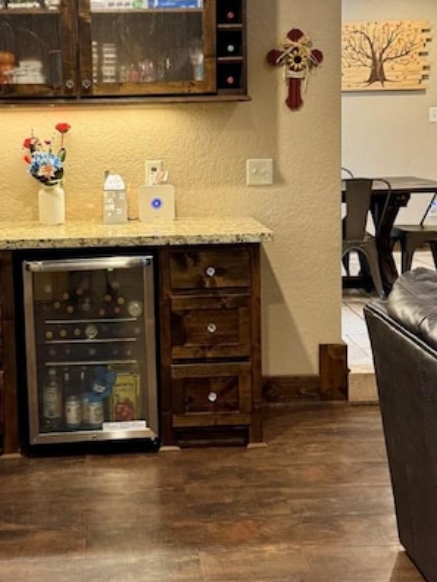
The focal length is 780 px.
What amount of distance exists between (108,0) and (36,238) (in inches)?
41.2

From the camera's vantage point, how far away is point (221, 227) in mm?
3285

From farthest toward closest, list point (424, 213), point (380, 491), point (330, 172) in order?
1. point (424, 213)
2. point (330, 172)
3. point (380, 491)

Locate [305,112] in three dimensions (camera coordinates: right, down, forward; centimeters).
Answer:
(40, -83, 357)

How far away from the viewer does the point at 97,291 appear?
3178 millimetres

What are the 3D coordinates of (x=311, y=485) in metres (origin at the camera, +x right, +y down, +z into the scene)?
(0.33, 0.70, 2.99)

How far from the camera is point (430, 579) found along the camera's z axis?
7.63 feet

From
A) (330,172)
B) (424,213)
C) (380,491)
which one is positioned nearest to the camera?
(380,491)

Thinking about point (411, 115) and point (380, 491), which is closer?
point (380, 491)

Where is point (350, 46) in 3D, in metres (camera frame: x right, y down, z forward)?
(1.18, -2.19, 6.87)

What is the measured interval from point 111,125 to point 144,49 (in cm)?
43

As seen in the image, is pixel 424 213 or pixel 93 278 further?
pixel 424 213

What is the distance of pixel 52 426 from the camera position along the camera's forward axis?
3.23 meters

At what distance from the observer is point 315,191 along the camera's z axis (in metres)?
3.66

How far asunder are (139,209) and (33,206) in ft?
1.62

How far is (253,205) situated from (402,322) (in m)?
1.52

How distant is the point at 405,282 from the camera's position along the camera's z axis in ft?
7.73

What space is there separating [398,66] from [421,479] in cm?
540

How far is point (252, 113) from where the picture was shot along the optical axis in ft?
11.6

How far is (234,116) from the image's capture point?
11.6 ft

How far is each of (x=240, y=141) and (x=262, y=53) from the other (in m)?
0.41

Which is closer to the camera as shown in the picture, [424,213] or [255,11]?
[255,11]

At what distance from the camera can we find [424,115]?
703cm
